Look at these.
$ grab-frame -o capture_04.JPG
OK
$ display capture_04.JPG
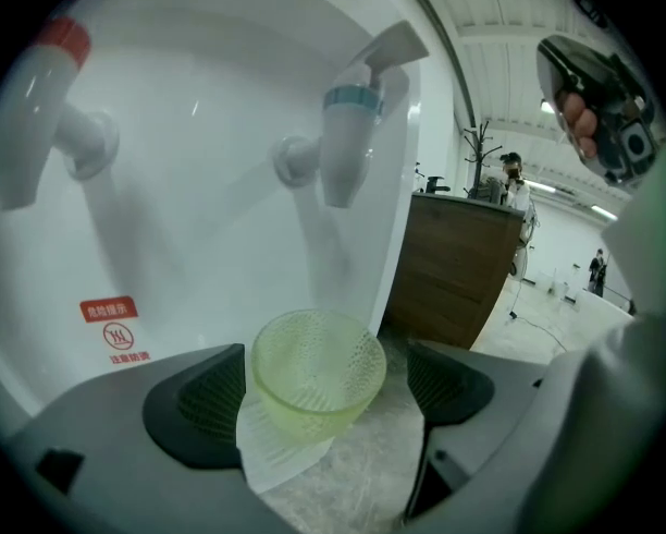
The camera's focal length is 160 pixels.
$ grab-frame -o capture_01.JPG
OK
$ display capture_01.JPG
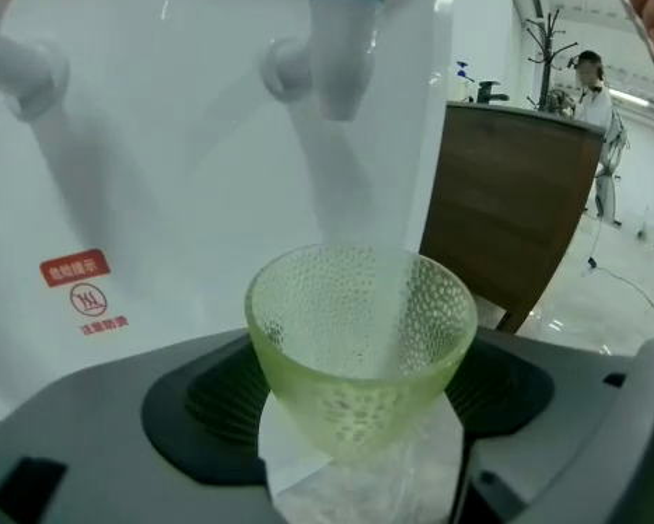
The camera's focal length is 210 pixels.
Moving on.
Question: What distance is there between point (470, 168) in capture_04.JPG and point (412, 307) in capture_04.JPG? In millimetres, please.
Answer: 3229mm.

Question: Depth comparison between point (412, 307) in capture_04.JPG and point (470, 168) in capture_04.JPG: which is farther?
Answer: Point (470, 168) in capture_04.JPG.

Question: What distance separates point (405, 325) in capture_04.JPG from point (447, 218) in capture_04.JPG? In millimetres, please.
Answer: 478mm.

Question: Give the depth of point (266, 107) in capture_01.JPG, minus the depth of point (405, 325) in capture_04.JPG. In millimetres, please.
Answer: -613mm.

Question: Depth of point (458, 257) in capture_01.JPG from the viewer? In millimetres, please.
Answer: 622mm.

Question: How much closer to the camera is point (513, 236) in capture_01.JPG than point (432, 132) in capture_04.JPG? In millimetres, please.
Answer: 346mm.

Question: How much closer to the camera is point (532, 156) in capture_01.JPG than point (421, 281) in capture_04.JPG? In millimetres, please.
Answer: 278mm.

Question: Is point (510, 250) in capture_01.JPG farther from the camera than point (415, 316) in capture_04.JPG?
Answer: No.

